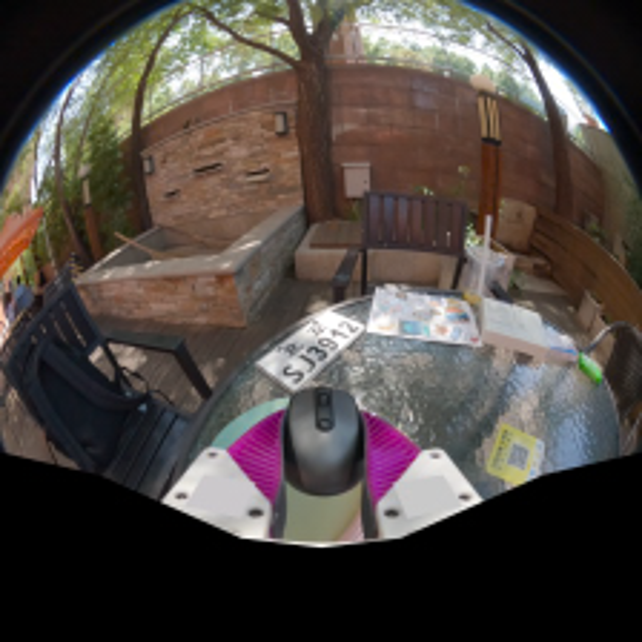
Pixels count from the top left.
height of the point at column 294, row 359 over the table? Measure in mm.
0 millimeters
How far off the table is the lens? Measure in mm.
265 millimeters
